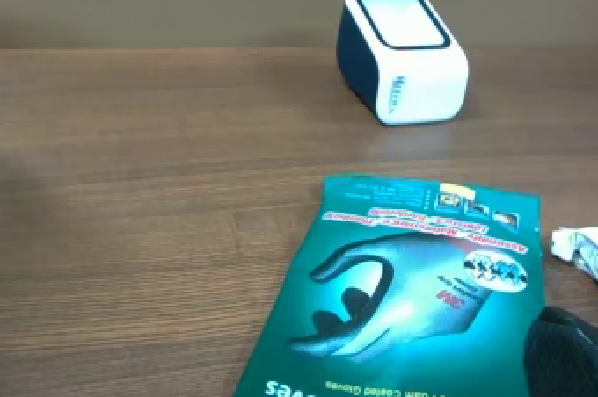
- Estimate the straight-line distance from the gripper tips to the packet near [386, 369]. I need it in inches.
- 7.5 in
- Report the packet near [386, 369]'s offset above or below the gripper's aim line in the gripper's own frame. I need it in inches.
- 5.3 in down
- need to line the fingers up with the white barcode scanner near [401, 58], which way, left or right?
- right
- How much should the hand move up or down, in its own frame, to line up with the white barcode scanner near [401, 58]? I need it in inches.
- 3.0 in down
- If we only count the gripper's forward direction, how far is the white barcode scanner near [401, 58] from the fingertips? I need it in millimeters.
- 390 mm
